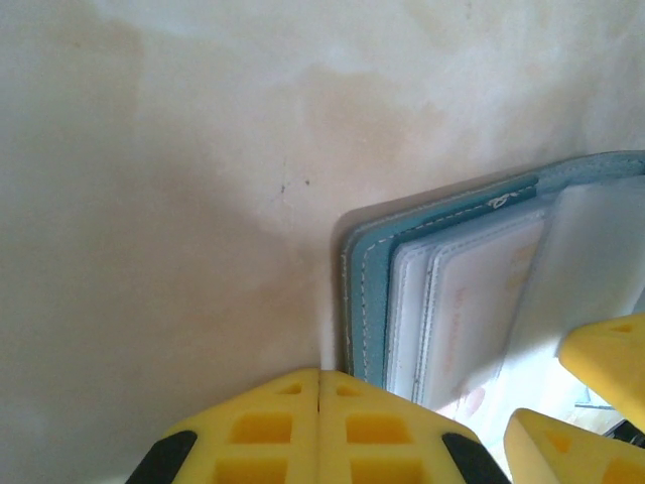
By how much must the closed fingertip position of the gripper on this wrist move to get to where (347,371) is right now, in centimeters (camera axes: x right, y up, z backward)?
(0.7, 0.4, -0.2)

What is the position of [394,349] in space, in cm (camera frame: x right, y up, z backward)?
(1.8, -2.3, -8.8)

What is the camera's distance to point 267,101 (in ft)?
0.199

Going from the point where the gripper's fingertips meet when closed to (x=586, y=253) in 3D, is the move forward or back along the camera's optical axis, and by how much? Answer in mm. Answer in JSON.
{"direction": "forward", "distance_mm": 18}

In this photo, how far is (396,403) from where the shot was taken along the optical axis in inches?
2.93

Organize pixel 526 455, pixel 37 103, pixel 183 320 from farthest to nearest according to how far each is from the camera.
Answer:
1. pixel 526 455
2. pixel 183 320
3. pixel 37 103

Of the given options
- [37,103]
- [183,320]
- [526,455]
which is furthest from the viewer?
[526,455]

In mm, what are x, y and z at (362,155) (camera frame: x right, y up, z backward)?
(9, 17, -73)

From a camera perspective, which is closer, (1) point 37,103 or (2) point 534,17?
(1) point 37,103

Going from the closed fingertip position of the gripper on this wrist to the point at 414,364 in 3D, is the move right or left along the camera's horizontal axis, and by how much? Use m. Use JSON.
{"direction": "right", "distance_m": 0.023}

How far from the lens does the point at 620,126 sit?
0.374 feet

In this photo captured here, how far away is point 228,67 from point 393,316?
0.057 meters

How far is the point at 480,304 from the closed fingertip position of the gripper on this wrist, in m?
0.043

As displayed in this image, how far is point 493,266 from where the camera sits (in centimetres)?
9.1

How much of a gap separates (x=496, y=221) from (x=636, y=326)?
0.066 m

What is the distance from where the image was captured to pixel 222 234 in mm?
66

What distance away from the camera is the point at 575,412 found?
0.205 metres

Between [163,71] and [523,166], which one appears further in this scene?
[523,166]

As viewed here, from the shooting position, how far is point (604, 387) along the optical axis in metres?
0.119

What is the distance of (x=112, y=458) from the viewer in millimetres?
74

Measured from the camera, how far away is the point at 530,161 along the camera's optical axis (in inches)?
3.93

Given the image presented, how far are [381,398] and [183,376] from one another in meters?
0.038

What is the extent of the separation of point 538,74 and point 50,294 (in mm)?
104

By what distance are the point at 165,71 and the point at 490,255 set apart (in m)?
0.074

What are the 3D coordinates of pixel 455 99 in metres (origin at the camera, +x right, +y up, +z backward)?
(0.028, 0.029, -0.079)

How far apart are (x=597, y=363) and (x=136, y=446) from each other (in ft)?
0.417

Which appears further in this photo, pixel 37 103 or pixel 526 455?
pixel 526 455
